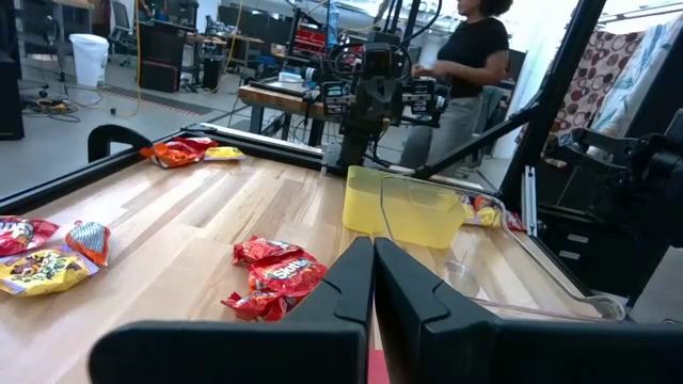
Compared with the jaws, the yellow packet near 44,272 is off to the left.
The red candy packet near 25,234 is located 39.0 cm from the end effector's fingertips.
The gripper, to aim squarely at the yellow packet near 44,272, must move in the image down.
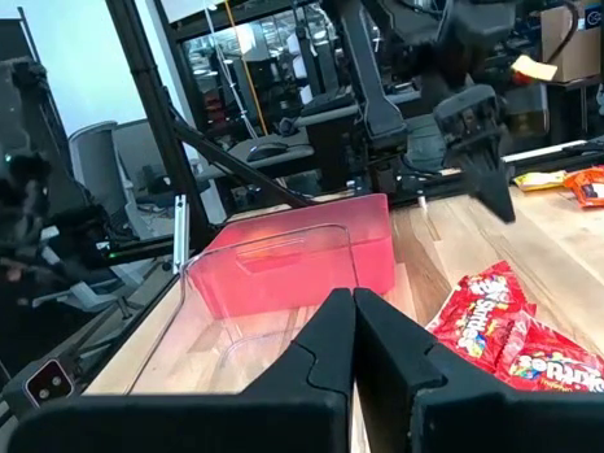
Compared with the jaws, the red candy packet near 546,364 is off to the right.
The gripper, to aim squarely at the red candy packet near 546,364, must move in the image down.
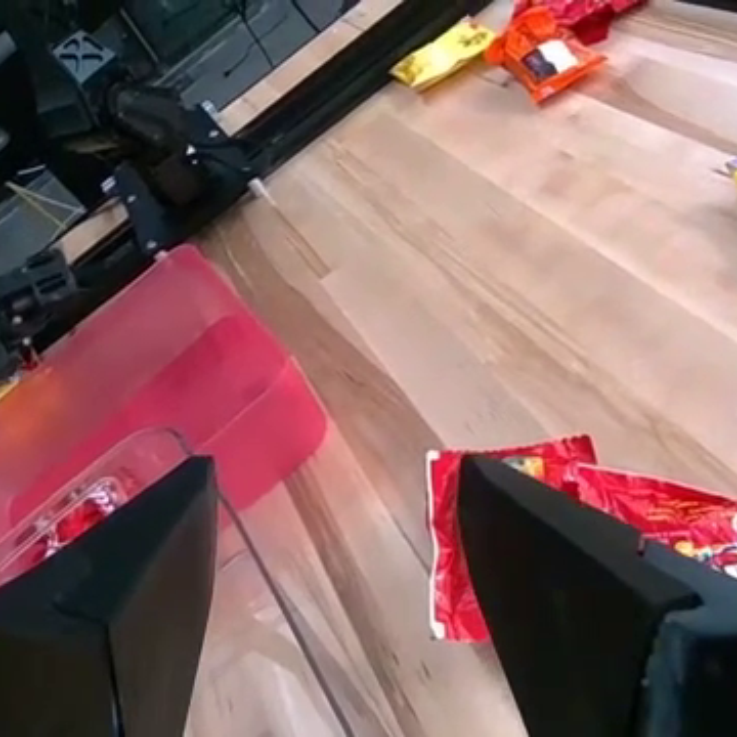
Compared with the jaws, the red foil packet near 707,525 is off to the right.
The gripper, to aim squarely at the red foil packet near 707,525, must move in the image down.
